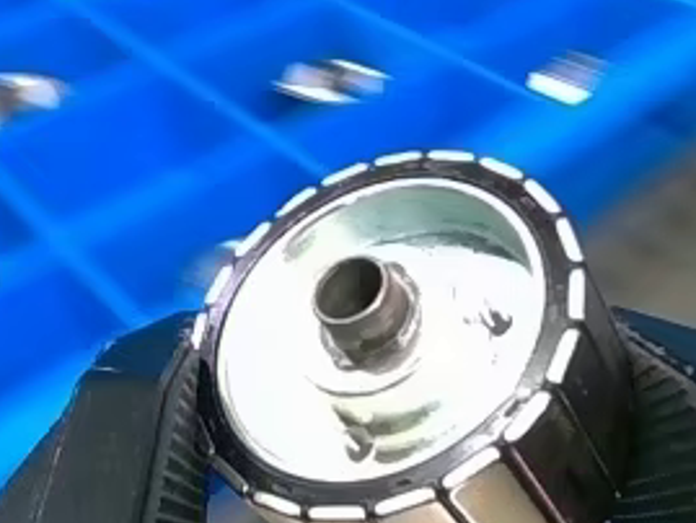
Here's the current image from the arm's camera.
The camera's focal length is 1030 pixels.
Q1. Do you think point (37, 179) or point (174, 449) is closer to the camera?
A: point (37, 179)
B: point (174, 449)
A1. B

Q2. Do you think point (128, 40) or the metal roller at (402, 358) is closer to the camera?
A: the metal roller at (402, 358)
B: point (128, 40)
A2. A

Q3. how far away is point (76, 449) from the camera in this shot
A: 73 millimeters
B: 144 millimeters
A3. A

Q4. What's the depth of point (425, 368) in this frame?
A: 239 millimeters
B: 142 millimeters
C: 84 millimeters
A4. C

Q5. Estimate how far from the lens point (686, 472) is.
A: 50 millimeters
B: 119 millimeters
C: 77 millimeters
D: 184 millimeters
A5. C

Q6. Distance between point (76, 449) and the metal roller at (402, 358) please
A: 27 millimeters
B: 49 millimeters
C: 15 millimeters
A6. A

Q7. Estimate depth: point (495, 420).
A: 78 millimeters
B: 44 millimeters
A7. A

